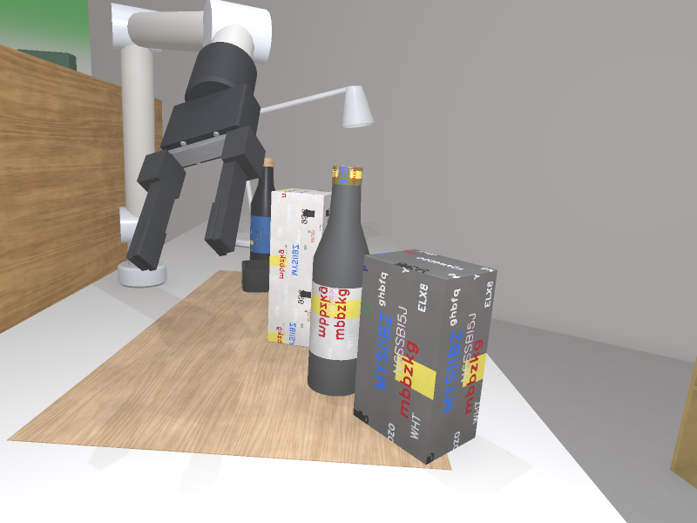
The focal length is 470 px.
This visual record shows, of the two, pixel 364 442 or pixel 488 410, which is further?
pixel 488 410

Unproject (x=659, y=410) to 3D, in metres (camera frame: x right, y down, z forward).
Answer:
(1.333, 0.638, 2.007)

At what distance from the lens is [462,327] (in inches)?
14.64

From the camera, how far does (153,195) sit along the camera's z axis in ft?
1.300

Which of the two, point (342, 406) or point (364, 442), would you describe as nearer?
point (364, 442)

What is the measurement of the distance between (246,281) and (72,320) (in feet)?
0.882

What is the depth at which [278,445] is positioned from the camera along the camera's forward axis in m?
0.393

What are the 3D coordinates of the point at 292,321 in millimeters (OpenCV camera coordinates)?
(-72, 76, 596)

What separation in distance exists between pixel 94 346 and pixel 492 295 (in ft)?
1.531

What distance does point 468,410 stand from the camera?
1.326 feet

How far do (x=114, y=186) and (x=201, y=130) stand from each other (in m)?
1.076

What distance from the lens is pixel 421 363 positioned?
14.67 inches

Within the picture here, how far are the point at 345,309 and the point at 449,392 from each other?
132 millimetres

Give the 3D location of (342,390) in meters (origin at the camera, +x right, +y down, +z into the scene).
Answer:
(-0.006, 0.133, 0.480)

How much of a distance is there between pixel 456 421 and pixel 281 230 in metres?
0.304

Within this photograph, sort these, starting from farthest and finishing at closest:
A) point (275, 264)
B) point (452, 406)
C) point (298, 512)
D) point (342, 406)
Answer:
point (275, 264) → point (342, 406) → point (452, 406) → point (298, 512)

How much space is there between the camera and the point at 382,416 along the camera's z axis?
415mm

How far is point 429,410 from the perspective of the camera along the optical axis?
37.1cm

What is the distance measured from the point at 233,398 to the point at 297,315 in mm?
154

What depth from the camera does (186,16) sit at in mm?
572

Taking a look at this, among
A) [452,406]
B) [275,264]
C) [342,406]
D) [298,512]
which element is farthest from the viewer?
[275,264]

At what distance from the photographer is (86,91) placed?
1.162m
